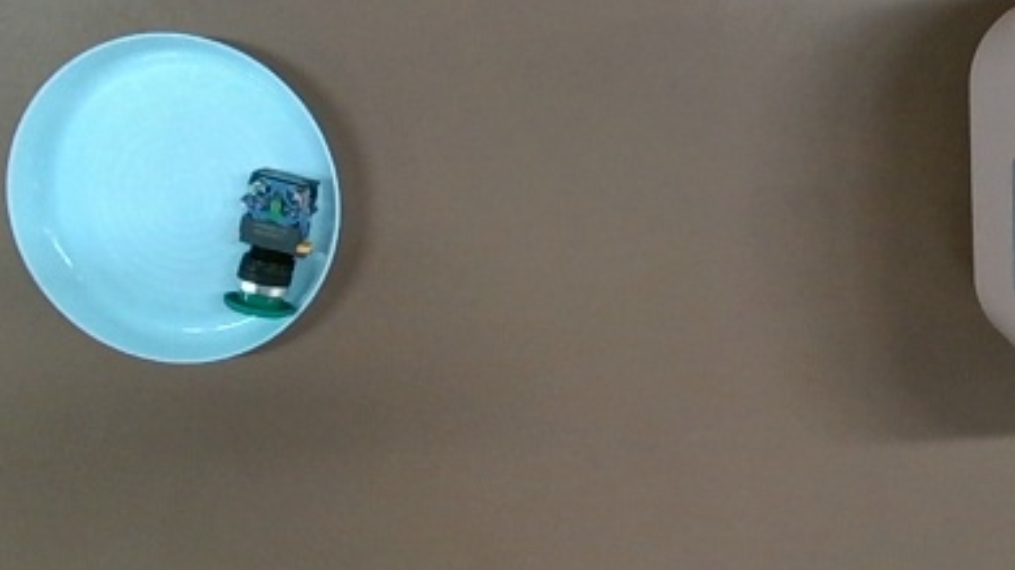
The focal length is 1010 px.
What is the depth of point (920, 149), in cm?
56.5
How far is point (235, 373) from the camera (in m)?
0.59
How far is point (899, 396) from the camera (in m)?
0.59
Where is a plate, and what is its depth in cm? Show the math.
Location: (141, 141)
Edge pixels: (9, 197), (337, 197)
Size in the image = 337 - 9 = 328 px
True size ≈ 18.4 cm
Depth = focal length * true size / size in the image = 1010 * 18.4 / 328 = 56.7 cm
